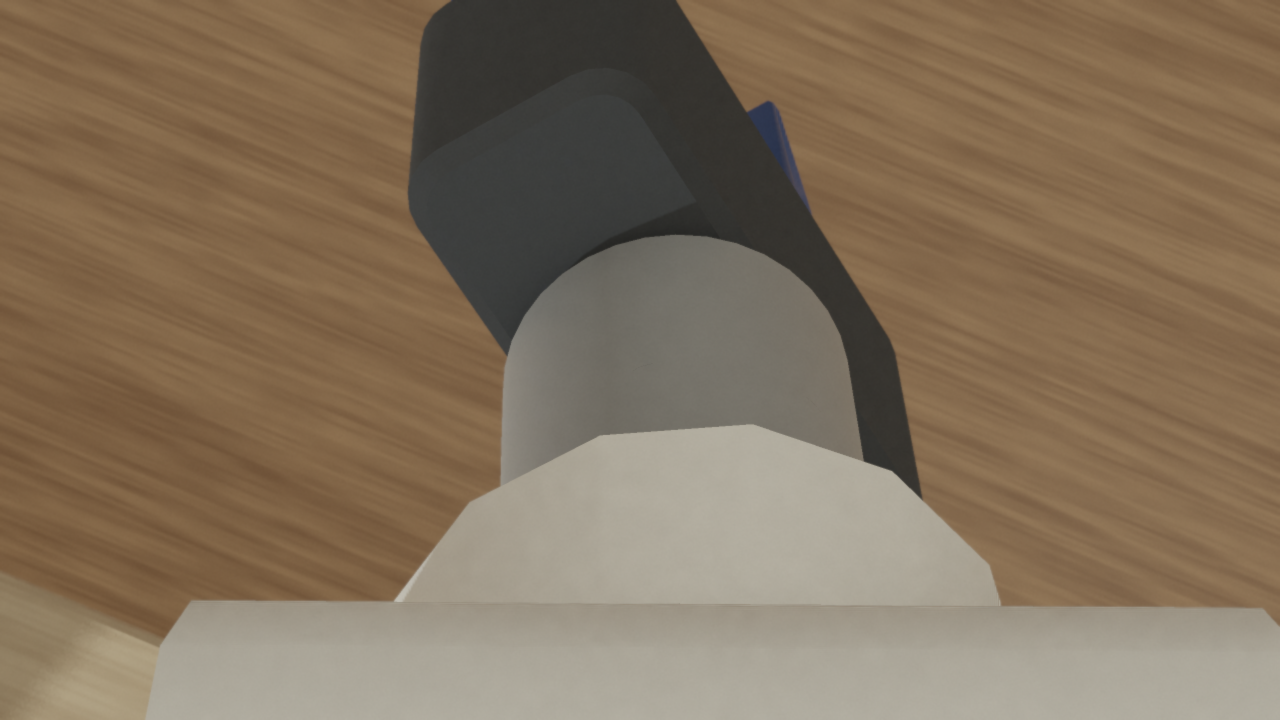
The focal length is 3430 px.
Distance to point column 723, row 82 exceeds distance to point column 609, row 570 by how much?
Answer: 14.6 centimetres
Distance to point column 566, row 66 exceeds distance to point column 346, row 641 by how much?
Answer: 13.0 centimetres
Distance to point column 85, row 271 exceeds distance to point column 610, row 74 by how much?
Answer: 109.9 centimetres
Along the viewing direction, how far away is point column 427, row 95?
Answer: 47.2 centimetres
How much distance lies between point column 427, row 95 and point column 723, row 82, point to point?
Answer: 5.1 centimetres
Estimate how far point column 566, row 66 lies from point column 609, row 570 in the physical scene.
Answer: 11.4 centimetres
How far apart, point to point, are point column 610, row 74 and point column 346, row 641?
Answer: 14.3 centimetres
